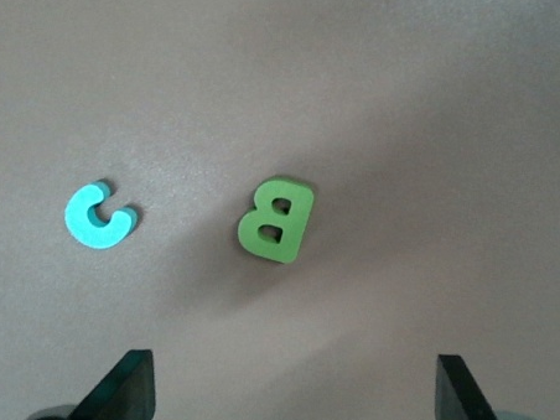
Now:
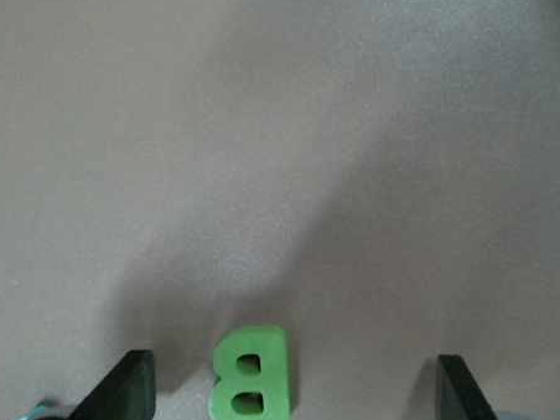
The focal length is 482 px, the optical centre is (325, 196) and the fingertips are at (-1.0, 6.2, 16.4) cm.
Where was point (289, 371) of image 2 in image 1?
[309, 221]
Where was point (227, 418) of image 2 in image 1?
[251, 238]
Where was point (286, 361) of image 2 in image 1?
[310, 213]
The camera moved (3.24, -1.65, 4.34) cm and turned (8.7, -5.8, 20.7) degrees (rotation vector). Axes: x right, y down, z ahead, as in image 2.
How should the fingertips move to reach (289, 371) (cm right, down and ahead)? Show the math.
In image 1: (309, 221)
Lens distortion: small
Corrected for the turn = (309, 221) rotated by (-8.7, 5.8, -20.7) degrees = (380, 289)
Disparity in x = 380 - 289 = 91 px
Pixels from centre = 380 - 325 = 55 px
Depth = (focal length * move right - pixels from centre * move ahead) / disparity = (482 * 3.24 - 55 * 4.34) / 91 = (1561.68 - 238.7) / 91 = 1322.98 / 91 = 14.5 cm
Right of the camera = (x - centre x) * depth / focal length = (289 - 325) * 14.5 / 482 = -1.1 cm
Down from the camera = (y - centre y) * depth / focal length = (371 - 196) * 14.5 / 482 = 5.3 cm
Offset = (right, down, depth) - fingertips = (-1.1, 5.3, 14.5) - (-1.0, 6.2, 16.4) = (-0.1, -0.9, -1.9) cm
Would the fingertips close on that exact spot? maybe
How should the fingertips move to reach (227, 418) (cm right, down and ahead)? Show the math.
In image 1: (251, 238)
Lens distortion: small
Corrected for the turn = (251, 238) rotated by (-8.7, 5.8, -20.7) degrees = (331, 327)
Disparity in x = 331 - 227 = 104 px
Pixels from centre = 331 - 325 = 6 px
Depth = (focal length * move right - pixels from centre * move ahead) / disparity = (482 * 3.24 - 6 * 4.34) / 104 = (1561.68 - 26.04) / 104 = 1535.64 / 104 = 14.8 cm
Right of the camera = (x - centre x) * depth / focal length = (227 - 325) * 14.8 / 482 = -3.0 cm
Down from the camera = (y - centre y) * depth / focal length = (418 - 196) * 14.8 / 482 = 6.8 cm
Offset = (right, down, depth) - fingertips = (-3.0, 6.8, 14.8) - (-1.0, 6.2, 16.4) = (-2.0, 0.6, -1.6) cm
Would the fingertips close on that exact spot? maybe
